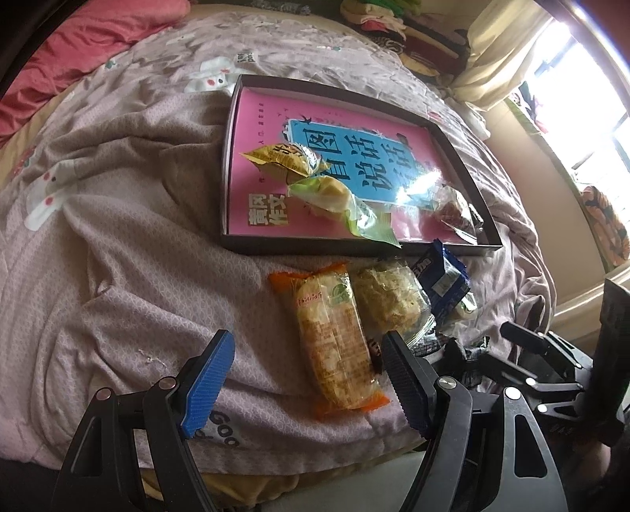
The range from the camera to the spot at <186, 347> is 0.117 metres.
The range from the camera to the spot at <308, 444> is 0.122 metres.
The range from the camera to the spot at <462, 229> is 0.221 metres.
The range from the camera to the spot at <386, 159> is 0.254 metres.
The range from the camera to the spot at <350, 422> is 0.132 metres.
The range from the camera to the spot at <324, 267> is 0.157 metres.
